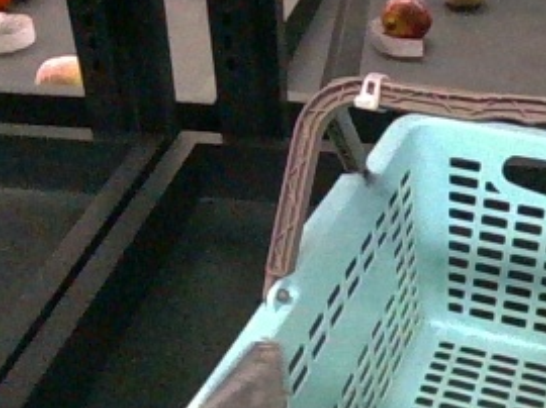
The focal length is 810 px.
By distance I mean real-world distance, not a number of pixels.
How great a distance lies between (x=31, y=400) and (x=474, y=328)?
0.354 metres

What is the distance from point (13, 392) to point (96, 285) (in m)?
0.124

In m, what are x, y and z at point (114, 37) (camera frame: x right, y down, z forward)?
(-0.164, -0.175, 0.866)

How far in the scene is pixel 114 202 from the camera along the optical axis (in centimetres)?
80.8

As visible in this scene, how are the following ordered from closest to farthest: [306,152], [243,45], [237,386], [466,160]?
[237,386], [306,152], [466,160], [243,45]

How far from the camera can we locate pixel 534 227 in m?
0.617

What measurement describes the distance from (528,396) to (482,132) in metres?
0.210

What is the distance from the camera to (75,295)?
2.252ft

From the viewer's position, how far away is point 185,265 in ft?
2.671

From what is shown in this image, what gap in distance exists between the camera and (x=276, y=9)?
846 millimetres

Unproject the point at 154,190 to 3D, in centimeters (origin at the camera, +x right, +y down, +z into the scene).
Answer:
(-11.6, -1.3, 82.6)

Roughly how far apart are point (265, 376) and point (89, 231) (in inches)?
27.54

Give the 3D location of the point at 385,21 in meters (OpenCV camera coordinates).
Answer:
(0.180, -0.292, 1.275)

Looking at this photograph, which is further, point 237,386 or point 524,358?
point 524,358

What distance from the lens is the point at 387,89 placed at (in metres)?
0.420

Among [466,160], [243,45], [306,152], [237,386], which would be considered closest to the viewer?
[237,386]

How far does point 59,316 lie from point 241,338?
0.284m

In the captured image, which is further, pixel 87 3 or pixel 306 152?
pixel 87 3

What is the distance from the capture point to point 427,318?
0.688m

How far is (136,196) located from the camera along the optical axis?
82.2 centimetres

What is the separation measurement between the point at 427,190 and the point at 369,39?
27.93 inches

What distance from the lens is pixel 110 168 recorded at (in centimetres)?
91.6

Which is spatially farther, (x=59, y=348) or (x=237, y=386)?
(x=59, y=348)
